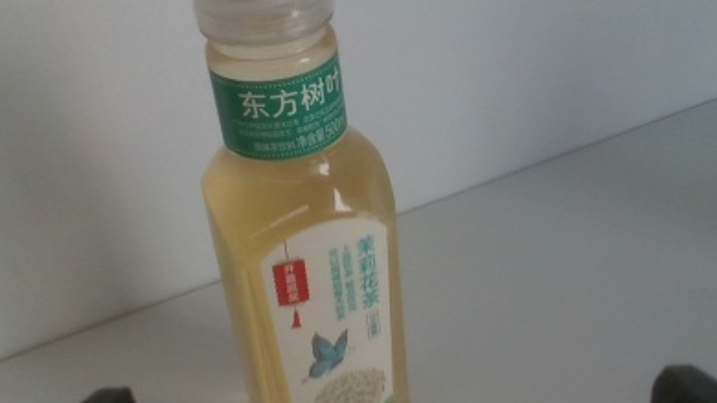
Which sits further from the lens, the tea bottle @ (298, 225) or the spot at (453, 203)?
That's the spot at (453, 203).
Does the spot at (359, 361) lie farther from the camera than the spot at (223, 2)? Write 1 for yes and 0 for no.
1
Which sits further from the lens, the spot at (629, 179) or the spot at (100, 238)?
The spot at (629, 179) is farther.
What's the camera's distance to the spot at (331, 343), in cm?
Approximately 28.3 centimeters.
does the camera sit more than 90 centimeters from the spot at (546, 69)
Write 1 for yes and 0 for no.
0
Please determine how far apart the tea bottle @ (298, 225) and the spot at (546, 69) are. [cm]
About 25.8 centimeters, straight-line.
